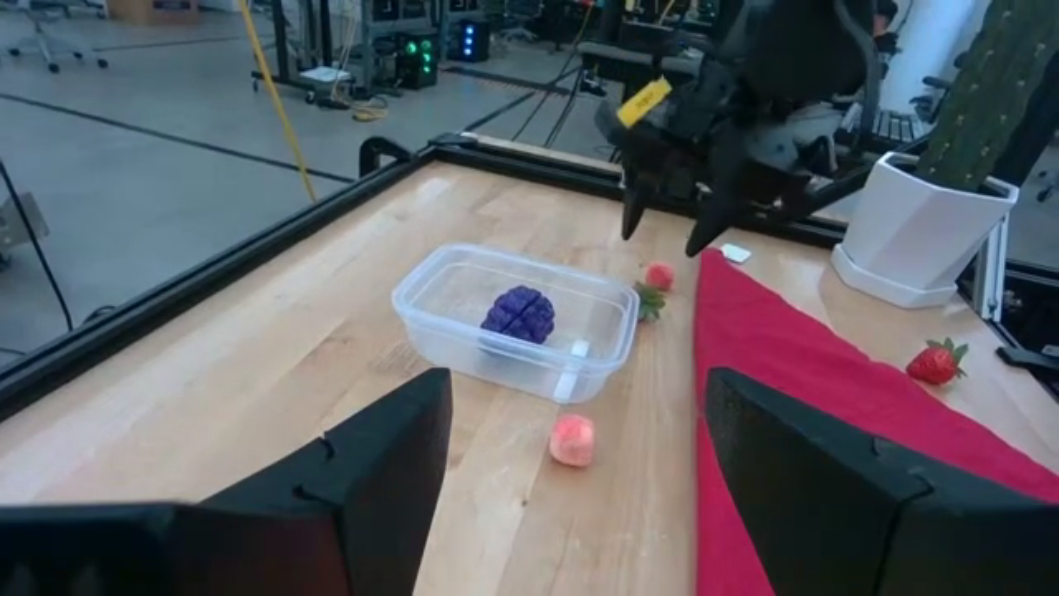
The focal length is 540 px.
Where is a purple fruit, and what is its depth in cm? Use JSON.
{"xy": [522, 312], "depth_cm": 40.0}
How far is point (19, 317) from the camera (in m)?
1.685
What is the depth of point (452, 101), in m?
4.291
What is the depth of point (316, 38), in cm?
411.9
